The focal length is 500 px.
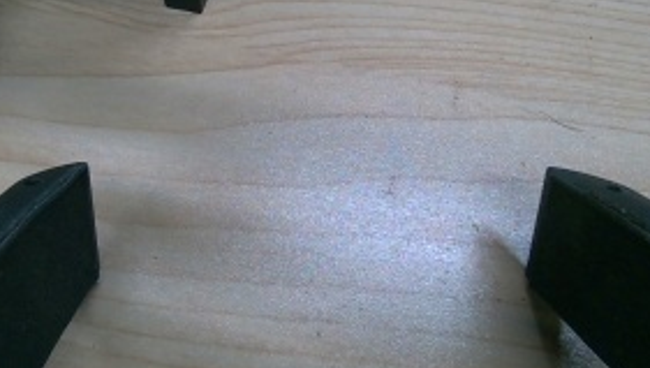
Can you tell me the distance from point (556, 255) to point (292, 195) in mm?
65

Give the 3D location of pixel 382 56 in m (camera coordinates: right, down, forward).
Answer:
(0.017, -0.039, 0.153)

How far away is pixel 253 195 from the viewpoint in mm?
135

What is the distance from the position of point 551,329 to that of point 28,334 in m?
0.115

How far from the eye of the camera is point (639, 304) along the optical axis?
78 mm

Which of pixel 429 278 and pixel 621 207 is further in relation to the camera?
pixel 429 278

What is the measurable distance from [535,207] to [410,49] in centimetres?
5.7

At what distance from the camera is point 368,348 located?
0.410ft

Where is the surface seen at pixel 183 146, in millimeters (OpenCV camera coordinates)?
(-40, -10, 138)

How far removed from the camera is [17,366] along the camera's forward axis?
6.7 cm

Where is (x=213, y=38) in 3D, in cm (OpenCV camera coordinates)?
(-3.4, -4.5, 15.0)

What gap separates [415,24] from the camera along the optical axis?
157 millimetres

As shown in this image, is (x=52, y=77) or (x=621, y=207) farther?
(x=52, y=77)

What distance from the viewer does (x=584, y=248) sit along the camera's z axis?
8.8 centimetres

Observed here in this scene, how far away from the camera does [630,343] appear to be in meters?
0.081

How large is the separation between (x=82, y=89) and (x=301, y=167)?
70 millimetres

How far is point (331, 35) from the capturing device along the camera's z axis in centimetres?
15.4

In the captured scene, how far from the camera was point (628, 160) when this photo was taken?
0.480ft

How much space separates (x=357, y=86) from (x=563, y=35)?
6.6cm

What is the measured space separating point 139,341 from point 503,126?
0.113 meters

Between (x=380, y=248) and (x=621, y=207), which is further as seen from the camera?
(x=380, y=248)
